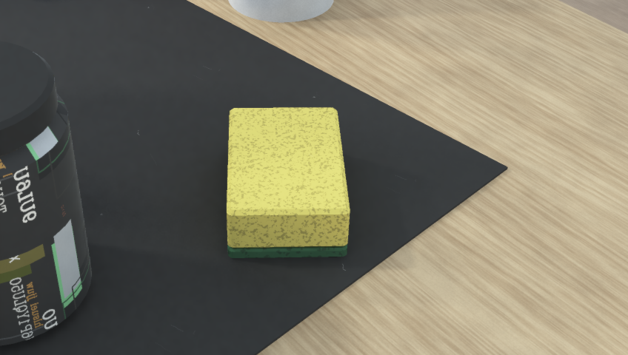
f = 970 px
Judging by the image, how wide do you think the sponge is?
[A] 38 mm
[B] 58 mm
B
